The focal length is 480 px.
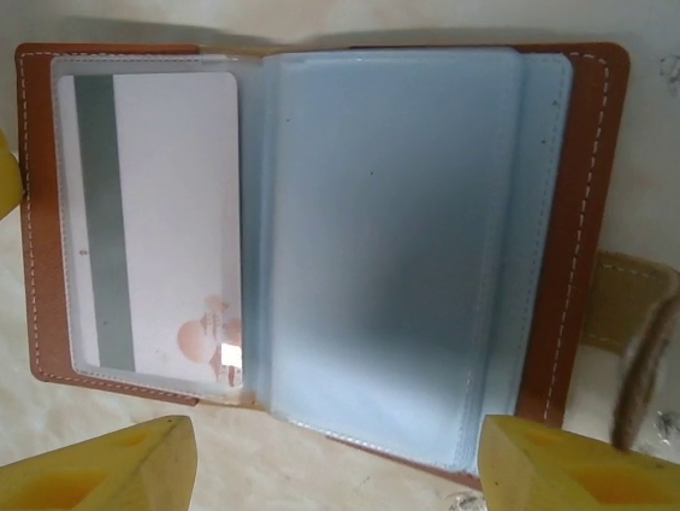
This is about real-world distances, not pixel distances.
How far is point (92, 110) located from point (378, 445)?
118mm

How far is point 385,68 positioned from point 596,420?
9.3 cm

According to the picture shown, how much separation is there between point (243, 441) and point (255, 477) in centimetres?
1.3

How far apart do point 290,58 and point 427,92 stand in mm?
34

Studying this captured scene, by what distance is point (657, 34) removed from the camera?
0.091m

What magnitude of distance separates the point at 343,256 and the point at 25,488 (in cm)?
7.4

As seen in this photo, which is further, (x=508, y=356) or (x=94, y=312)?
(x=94, y=312)

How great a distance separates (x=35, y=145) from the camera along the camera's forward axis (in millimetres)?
137

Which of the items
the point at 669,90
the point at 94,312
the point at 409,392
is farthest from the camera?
the point at 94,312

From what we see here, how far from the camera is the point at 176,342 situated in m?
0.138

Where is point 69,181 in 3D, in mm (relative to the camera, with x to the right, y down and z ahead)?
(-79, -21, 136)

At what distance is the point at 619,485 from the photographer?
2.77 inches

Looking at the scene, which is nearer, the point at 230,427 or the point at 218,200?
the point at 218,200

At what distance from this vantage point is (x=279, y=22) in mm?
122

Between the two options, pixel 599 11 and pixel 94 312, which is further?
pixel 94 312

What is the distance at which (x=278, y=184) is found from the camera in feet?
0.390

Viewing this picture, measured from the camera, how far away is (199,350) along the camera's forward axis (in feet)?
0.448

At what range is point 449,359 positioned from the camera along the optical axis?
0.358 feet

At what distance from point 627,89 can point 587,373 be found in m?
0.061

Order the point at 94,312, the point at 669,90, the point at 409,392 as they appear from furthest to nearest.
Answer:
the point at 94,312, the point at 409,392, the point at 669,90

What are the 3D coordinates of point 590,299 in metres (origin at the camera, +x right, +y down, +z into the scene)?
(0.055, 0.010, 0.103)

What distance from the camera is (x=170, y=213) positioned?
130mm

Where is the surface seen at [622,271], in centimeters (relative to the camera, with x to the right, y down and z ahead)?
(6.0, 0.3, 10.0)
